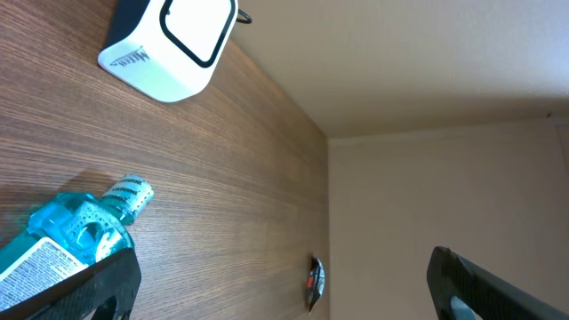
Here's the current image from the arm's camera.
> Measured only along the gripper's pointing direction, how far away from the fingertips is the blue mouthwash bottle?
approximately 0.080 m
> Determine the left-right offset of the blue mouthwash bottle from the fingertips.
left 0.140 m
